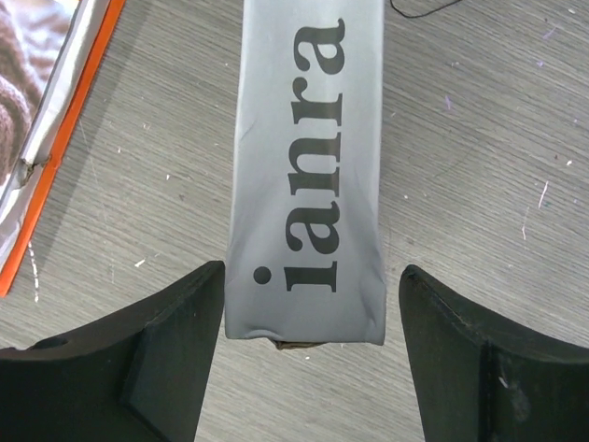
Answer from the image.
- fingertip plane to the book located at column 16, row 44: 13.1 centimetres
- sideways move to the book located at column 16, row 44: Left by 15.9 centimetres
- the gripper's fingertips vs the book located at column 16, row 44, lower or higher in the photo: Lower
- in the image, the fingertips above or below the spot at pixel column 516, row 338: Above
